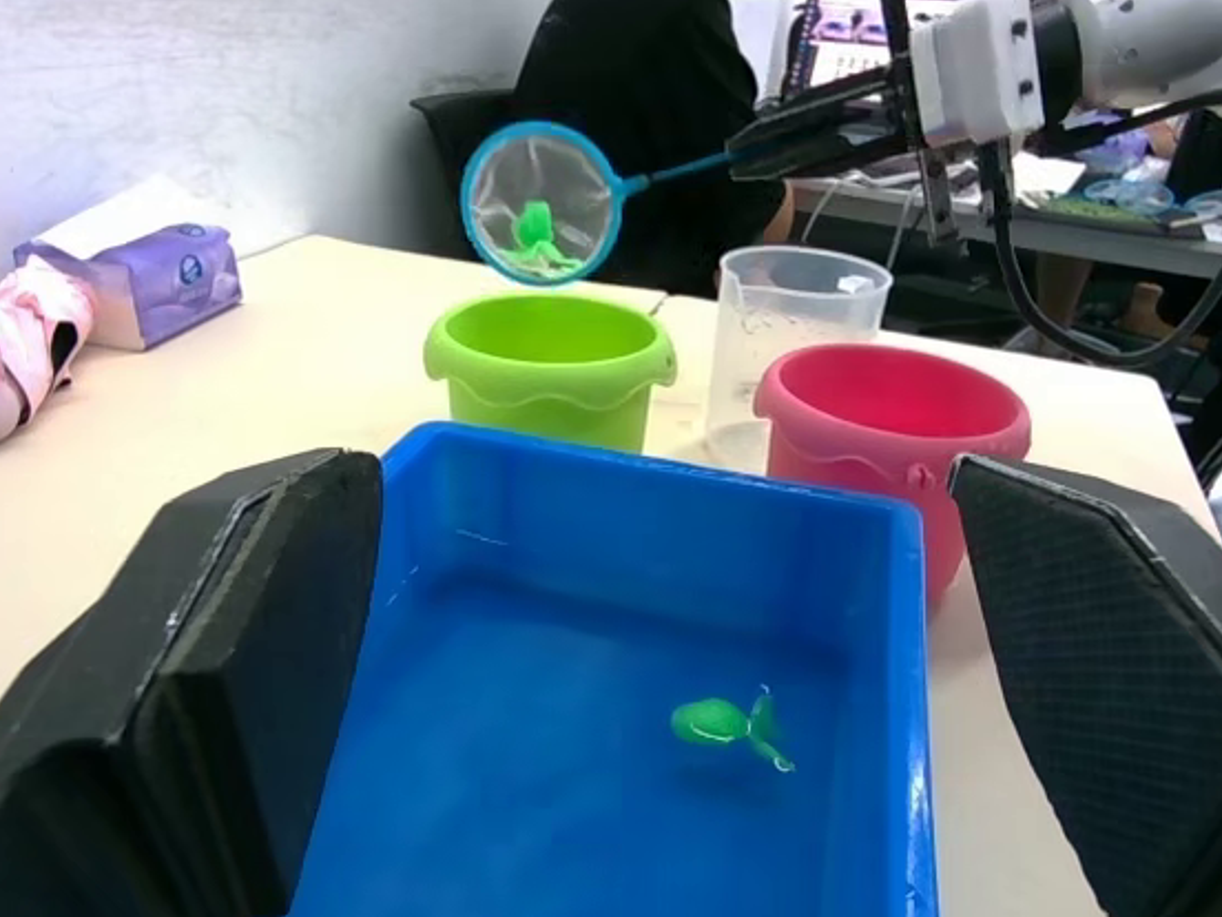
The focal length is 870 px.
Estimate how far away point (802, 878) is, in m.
0.232
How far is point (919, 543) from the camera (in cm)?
27.5
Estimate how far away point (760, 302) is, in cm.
37.6
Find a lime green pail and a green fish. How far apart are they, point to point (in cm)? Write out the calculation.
Lime green pail: at (565, 386), depth ≈ 36.1 cm
Green fish: at (713, 723), depth ≈ 27.6 cm
Gap in the image plane ≈ 13.1 cm
Depth gap = 36.1 − 27.6 = 8.5 cm
Distance = √(gap in the image plane² + depth gap²) = √(13.1² + 8.5²) = 15.6 cm
